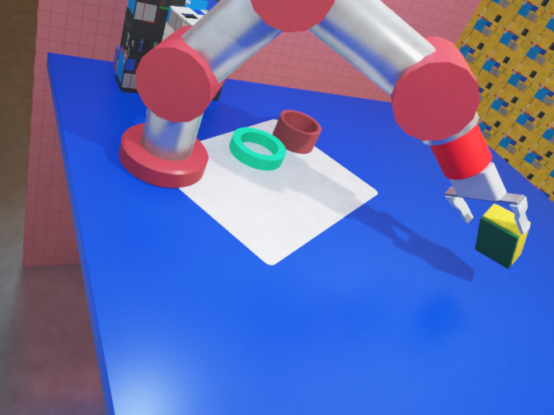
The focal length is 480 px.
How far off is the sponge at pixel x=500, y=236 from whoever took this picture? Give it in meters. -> 0.762 m
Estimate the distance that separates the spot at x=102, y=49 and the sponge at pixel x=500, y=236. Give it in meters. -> 0.935 m
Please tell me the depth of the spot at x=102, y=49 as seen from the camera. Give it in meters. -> 1.125 m
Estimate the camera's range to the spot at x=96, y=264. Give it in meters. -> 0.600 m
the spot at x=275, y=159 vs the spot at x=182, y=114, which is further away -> the spot at x=275, y=159
